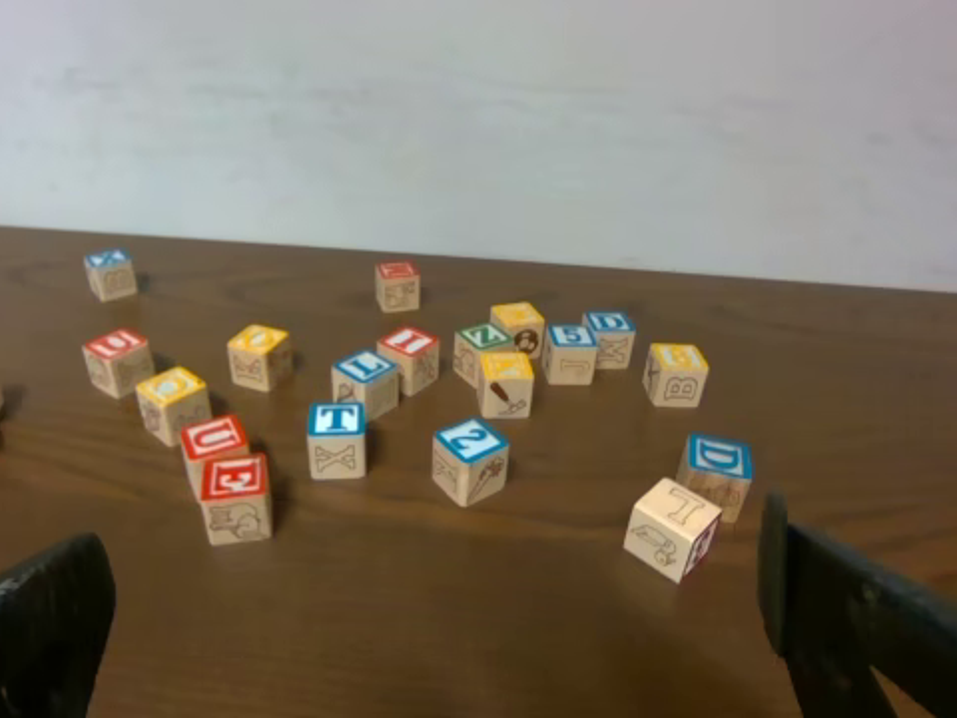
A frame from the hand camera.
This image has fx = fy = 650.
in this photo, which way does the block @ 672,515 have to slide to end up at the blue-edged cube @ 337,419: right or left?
Left.
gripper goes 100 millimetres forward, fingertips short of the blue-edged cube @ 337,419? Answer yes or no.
Yes.
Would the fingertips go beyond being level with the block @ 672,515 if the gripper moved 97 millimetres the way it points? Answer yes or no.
No.
